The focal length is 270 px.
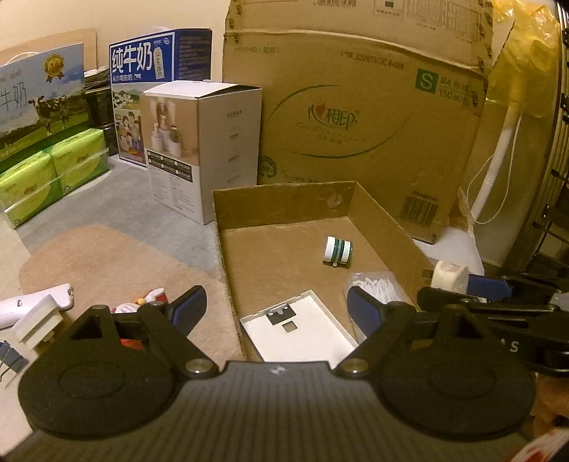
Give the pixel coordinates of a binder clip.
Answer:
(10, 360)

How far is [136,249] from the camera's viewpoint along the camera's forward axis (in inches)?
12.52

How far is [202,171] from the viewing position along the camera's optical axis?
32.6cm

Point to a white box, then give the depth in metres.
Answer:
[206, 149], 0.315 metres

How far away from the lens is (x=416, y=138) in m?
0.309

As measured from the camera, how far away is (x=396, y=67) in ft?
0.883

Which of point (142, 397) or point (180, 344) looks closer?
point (142, 397)

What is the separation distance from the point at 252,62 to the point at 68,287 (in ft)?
1.320

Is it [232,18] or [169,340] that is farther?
[232,18]

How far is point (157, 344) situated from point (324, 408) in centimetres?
5.1

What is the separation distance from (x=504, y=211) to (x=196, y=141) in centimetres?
96.9

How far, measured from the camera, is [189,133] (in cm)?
29.7

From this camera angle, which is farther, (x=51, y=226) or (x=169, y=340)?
(x=51, y=226)

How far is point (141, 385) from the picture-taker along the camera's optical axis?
48mm

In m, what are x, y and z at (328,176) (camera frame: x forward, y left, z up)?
(0.398, -0.078, 0.075)

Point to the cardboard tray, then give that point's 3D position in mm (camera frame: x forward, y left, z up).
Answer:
(388,227), at (320, -142, -3)

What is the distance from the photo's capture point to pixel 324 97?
0.335 metres

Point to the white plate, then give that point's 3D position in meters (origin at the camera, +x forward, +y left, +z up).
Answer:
[303, 329], at (0.248, -0.026, -0.102)

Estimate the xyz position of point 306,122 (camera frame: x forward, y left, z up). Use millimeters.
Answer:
(367, -43, 151)

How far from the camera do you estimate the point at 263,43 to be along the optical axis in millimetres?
327

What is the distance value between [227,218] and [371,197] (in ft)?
0.652
